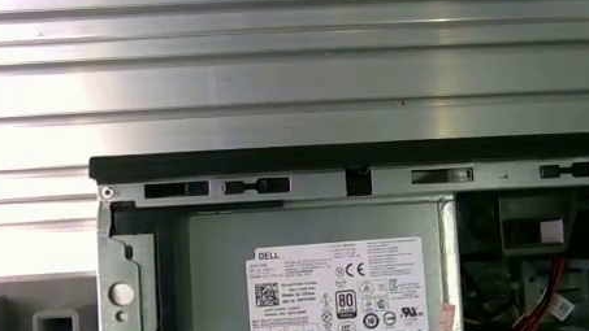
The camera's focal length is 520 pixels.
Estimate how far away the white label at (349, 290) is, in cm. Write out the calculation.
Actual size ≈ 7.7 cm
Endpoints: (248, 298), (424, 285)
Size in pixels = √((424 - 248)² + (298 - 285)²) = 176 px
Distance = focal length · actual size / size in pixels = 520 · 7.7 / 176 = 22.8 cm
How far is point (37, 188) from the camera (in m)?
0.38
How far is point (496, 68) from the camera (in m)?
0.39
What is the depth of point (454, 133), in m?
0.39
